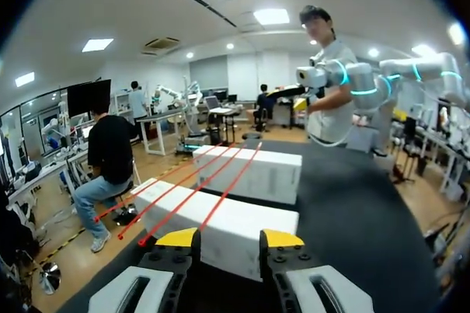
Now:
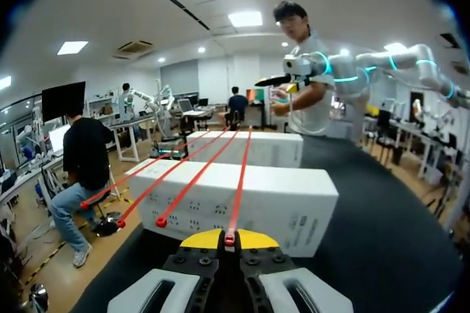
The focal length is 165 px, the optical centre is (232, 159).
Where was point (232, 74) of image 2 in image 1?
[262, 71]
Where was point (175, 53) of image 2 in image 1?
[204, 49]
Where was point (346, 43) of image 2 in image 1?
[375, 43]
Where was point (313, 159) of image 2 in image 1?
[321, 176]
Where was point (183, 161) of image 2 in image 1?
[176, 186]
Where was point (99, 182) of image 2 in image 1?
[121, 178]
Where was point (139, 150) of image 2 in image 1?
[166, 143]
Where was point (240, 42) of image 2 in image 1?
[268, 39]
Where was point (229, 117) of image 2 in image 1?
[257, 115]
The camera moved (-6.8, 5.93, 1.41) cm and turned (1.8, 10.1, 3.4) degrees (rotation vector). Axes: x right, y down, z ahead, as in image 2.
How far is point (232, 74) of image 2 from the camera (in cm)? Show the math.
Match in image 1: (262, 71)
Lens distortion: too large to triangulate
Depth ≈ 463.9 cm
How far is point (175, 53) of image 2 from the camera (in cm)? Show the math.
Match in image 1: (204, 49)
Lens distortion: too large to triangulate
Depth ≈ 388.8 cm
